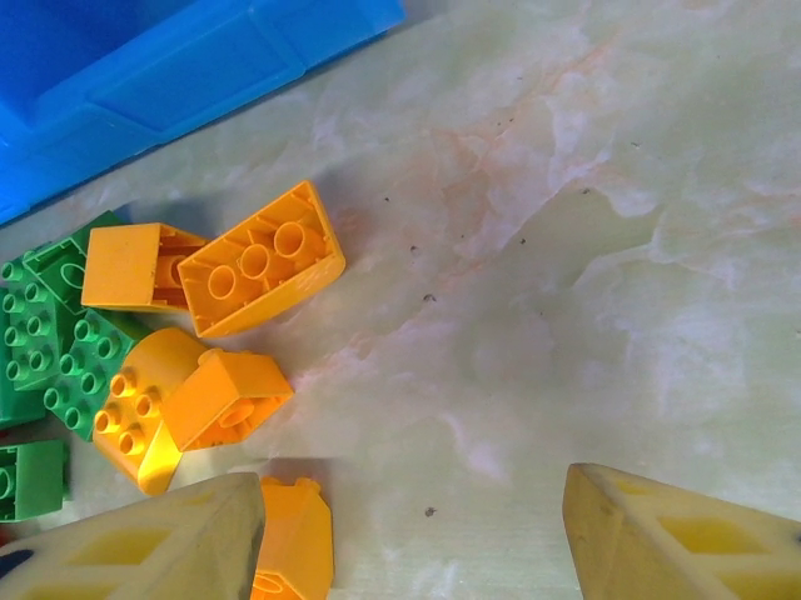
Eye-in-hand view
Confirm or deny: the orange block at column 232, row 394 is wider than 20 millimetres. yes
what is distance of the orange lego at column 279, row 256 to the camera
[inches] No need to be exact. ~7 inches
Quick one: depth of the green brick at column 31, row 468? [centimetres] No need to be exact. ~21 centimetres
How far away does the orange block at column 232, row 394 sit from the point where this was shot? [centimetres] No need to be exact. ~16 centimetres
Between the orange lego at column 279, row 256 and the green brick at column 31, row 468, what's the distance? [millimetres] ~148 millimetres
